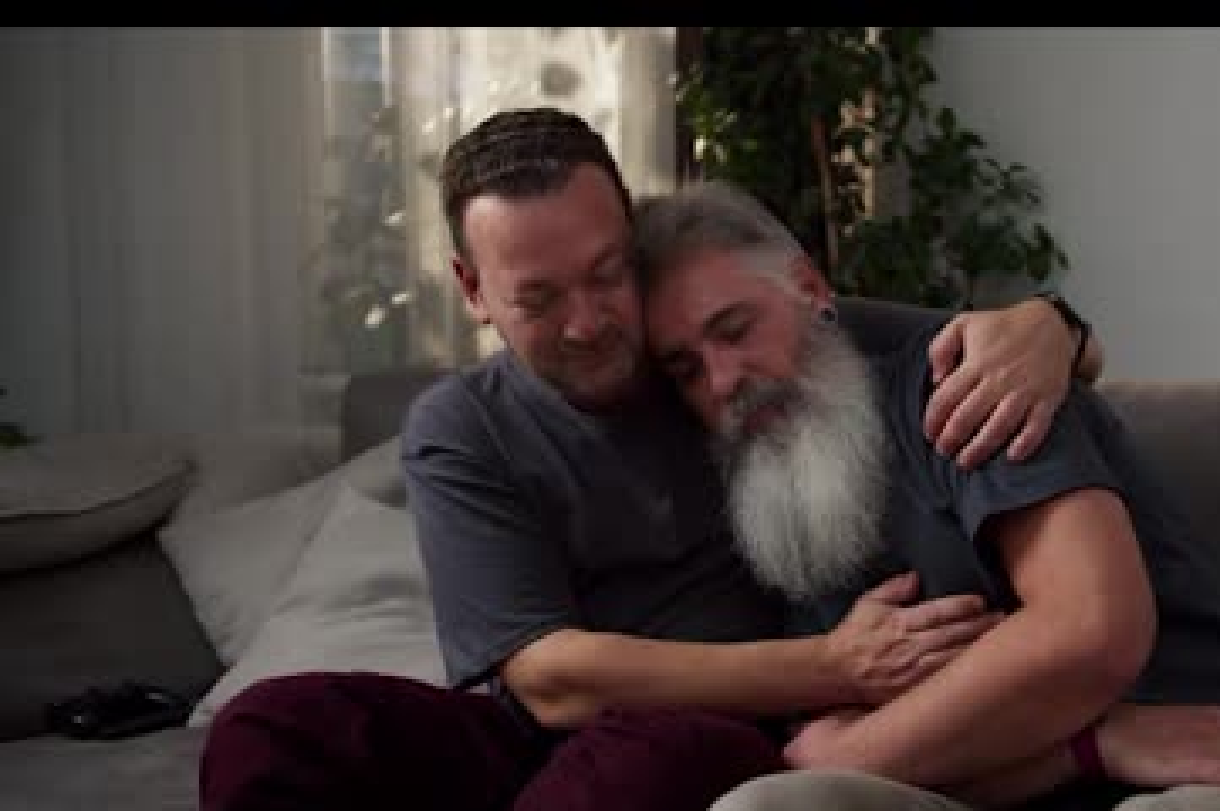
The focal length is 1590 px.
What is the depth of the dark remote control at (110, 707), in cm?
212.3
